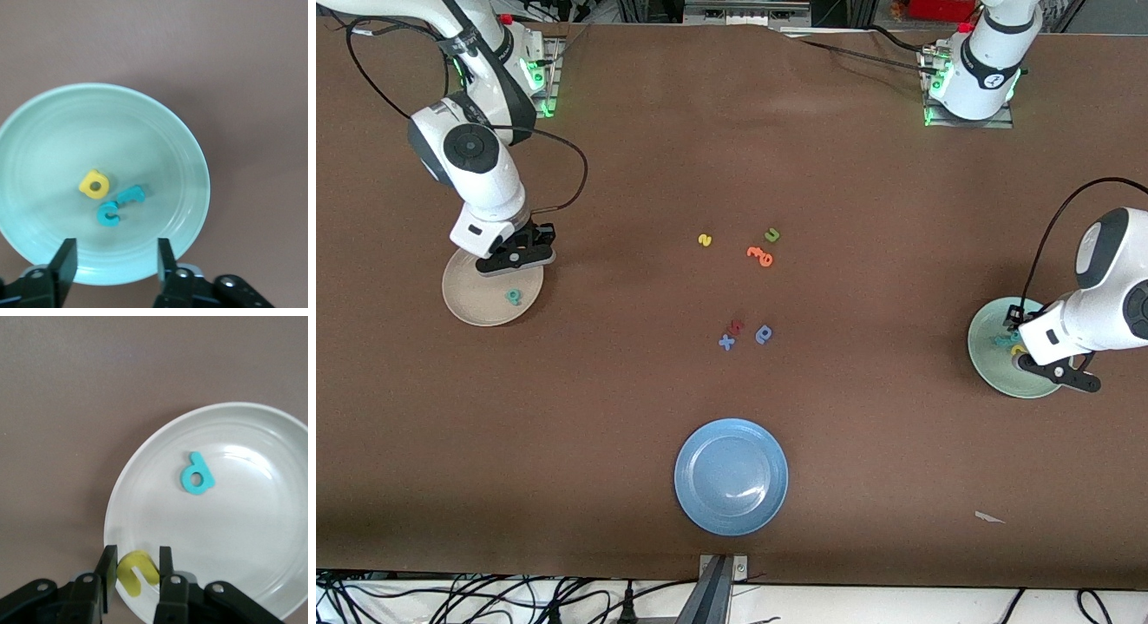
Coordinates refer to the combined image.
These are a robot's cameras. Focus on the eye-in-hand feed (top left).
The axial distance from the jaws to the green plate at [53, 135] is 62 mm.
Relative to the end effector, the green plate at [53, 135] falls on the left.
